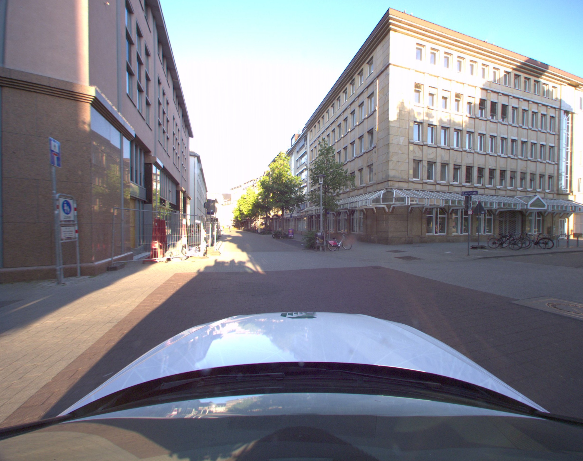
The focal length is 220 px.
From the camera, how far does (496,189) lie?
20223mm

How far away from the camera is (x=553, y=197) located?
22788 mm

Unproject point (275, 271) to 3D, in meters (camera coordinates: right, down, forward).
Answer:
(-0.71, 1.46, 7.60)

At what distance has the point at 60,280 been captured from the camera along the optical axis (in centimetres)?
546

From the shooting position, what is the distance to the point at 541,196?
22.3 meters

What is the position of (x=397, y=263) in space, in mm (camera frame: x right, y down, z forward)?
(4326, 1463, 9297)

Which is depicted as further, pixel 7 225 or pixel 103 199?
pixel 103 199

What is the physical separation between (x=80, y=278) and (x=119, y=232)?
258 cm

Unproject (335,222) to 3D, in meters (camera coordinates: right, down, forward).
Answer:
(4.61, -0.82, 25.42)

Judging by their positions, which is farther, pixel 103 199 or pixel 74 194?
pixel 103 199

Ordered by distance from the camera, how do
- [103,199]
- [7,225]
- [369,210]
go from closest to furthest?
[7,225], [103,199], [369,210]

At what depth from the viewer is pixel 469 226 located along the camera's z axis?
19.7 m

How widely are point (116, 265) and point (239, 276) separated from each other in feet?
14.3

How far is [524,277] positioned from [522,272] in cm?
95

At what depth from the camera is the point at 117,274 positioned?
6.64m

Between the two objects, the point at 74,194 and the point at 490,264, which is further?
the point at 490,264

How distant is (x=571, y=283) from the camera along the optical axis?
5.80 meters

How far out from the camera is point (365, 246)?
16.1 meters

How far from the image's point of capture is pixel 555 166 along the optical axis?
22.8m

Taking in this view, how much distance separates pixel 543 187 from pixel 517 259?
68.2 feet

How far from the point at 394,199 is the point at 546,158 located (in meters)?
20.4

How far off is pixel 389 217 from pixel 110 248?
54.3 feet

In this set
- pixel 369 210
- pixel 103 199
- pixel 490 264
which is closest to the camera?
pixel 103 199
